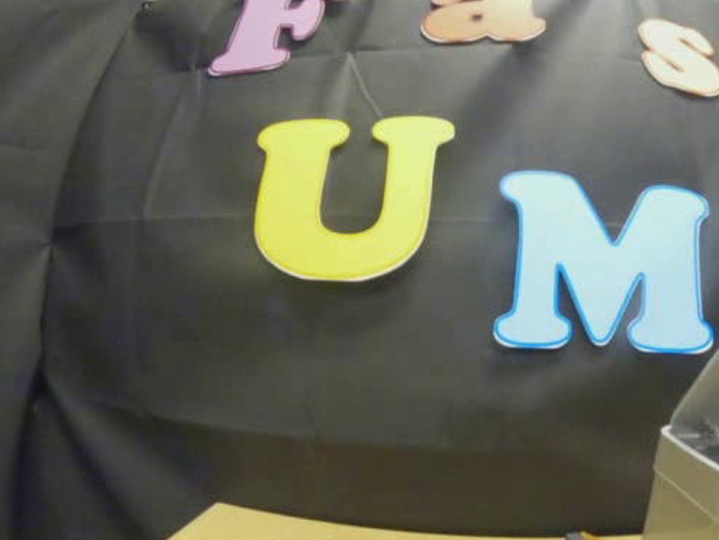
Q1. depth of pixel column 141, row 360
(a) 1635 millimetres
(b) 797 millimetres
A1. (b)

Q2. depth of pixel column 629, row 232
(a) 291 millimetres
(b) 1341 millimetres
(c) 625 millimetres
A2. (c)

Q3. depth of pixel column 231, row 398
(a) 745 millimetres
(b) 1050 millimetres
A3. (a)

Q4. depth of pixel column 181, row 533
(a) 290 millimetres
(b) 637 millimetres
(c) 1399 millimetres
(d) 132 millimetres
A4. (b)

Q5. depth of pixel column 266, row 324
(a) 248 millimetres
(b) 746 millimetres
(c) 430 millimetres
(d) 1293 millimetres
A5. (b)

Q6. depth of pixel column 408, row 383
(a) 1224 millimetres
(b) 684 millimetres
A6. (b)

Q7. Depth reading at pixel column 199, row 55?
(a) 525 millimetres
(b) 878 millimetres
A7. (b)

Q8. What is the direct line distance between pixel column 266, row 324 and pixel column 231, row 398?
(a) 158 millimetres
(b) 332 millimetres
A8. (a)

